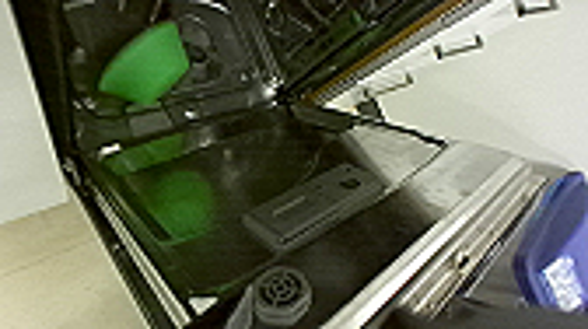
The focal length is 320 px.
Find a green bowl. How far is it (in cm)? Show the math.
Pixel: (148, 68)
Opposite edges: (116, 92), (181, 40)
Size in the image = √((181 - 116)² + (92 - 40)²) = 83 px
Real size ≈ 20.2 cm
Depth = focal length × real size / size in the image = 320 × 20.2 / 83 = 77.9 cm
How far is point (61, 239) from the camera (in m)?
0.790
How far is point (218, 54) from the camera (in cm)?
87.5
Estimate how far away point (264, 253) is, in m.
0.363
